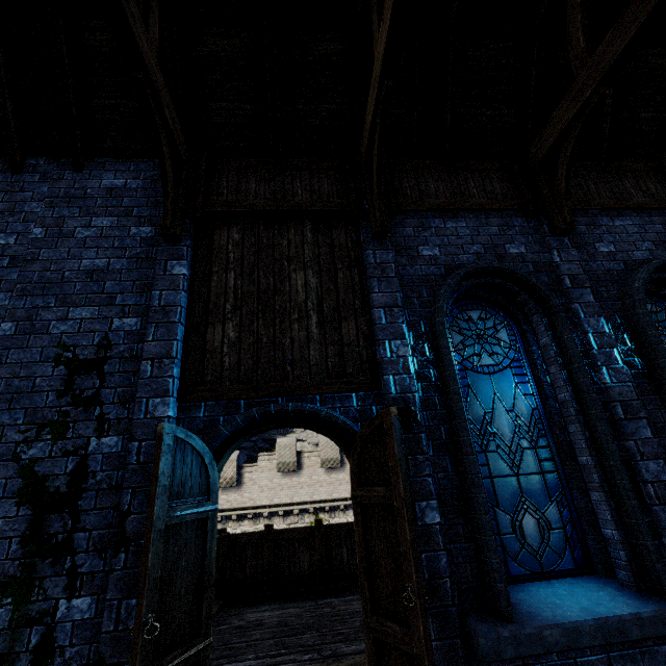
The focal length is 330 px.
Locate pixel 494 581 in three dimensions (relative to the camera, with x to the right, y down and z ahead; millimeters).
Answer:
(1619, 2483, 3332)

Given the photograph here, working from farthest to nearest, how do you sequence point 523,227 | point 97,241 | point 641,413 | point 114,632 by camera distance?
point 523,227 > point 97,241 > point 641,413 > point 114,632

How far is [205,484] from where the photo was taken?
3.65 meters

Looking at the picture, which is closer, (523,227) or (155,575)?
(155,575)

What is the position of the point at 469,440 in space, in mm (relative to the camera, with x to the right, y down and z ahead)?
(1571, 1236, 3822)

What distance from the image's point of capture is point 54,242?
4738 millimetres

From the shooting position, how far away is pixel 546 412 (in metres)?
4.71

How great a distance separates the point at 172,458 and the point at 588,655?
15.2 ft

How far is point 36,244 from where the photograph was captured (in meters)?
4.71

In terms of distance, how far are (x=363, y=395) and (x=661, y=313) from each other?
17.5 feet

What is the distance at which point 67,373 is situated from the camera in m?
4.05

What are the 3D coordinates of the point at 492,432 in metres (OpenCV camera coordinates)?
(2.19, 1.36, 4.56)

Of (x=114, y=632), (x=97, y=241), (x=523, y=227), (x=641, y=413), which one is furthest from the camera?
(x=523, y=227)

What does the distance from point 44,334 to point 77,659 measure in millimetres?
3449

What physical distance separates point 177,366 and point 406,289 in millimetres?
3272

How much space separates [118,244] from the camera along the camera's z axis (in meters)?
4.81

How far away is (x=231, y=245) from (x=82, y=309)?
2.13m

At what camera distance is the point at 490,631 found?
3.09 metres

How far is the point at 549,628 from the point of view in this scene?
3.11 meters

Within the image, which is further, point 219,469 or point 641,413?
point 641,413

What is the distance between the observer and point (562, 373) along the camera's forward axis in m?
4.48

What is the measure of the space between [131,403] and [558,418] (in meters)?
5.55
